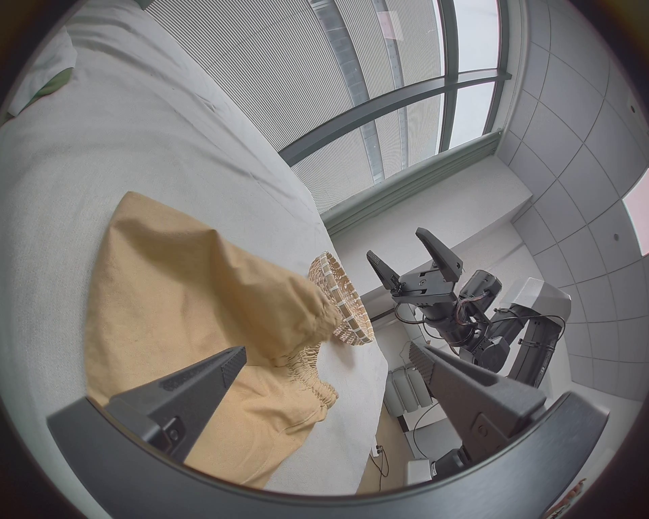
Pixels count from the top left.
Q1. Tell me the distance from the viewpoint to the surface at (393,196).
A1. about 1767 millimeters

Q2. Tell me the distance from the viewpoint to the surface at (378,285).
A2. about 1816 millimeters

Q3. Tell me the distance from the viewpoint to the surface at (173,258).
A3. about 119 millimeters

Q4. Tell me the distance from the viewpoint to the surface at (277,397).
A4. about 143 millimeters

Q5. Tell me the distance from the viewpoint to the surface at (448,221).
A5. about 1683 millimeters

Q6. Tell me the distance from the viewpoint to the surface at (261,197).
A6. about 442 millimeters

